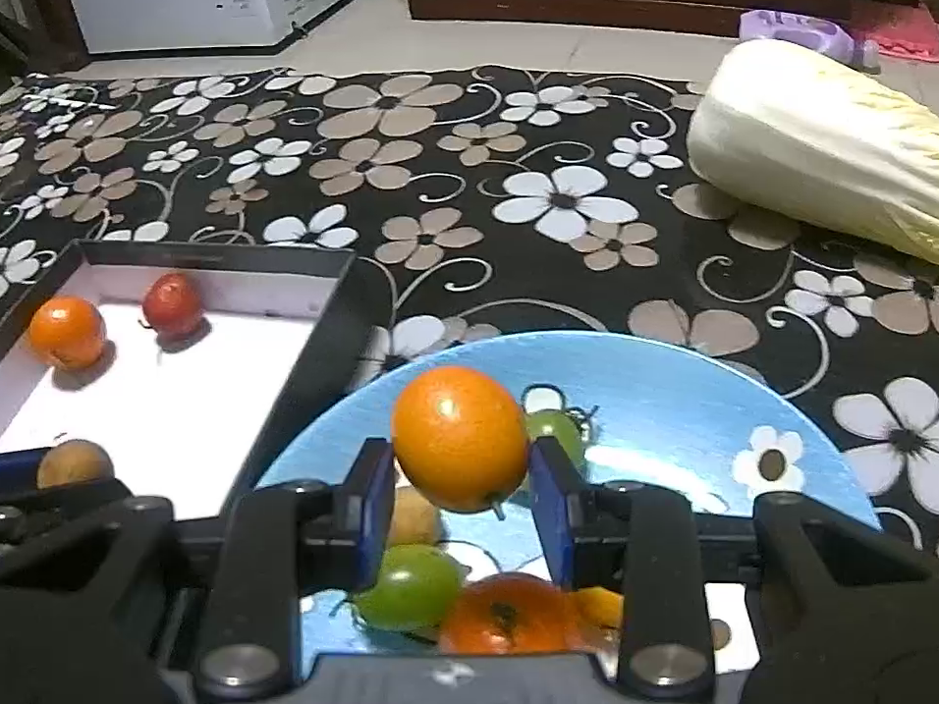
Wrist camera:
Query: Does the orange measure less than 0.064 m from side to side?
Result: Yes.
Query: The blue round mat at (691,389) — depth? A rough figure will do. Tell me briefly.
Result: Close to 0.25 m.
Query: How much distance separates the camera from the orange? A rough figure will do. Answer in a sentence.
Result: The orange sits about 0.14 m away.
